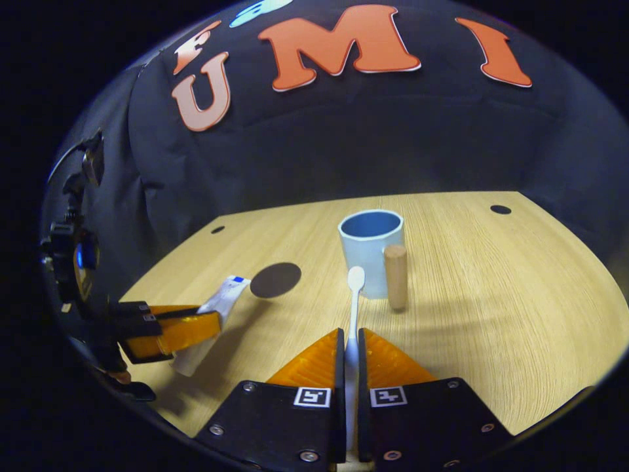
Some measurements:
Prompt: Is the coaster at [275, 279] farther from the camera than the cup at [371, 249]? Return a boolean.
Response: true

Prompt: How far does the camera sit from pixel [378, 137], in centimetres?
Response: Estimated at 48.7 cm.

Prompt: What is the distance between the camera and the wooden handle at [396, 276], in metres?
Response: Maybe 0.198 m.

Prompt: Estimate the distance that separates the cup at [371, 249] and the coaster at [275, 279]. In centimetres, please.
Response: Approximately 19.0 cm.

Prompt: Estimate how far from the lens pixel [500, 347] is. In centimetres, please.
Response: 12.9 cm, roughly.

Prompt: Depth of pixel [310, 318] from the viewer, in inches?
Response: The depth is 9.9 in.

